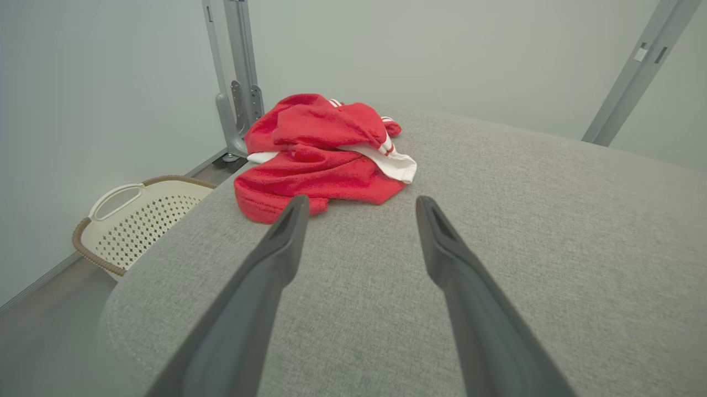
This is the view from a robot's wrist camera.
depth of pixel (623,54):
55.8 centimeters
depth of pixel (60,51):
41.3 centimeters
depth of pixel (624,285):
19.6 centimeters
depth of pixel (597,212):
25.8 centimeters
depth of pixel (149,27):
54.4 centimeters
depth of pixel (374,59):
72.9 centimeters
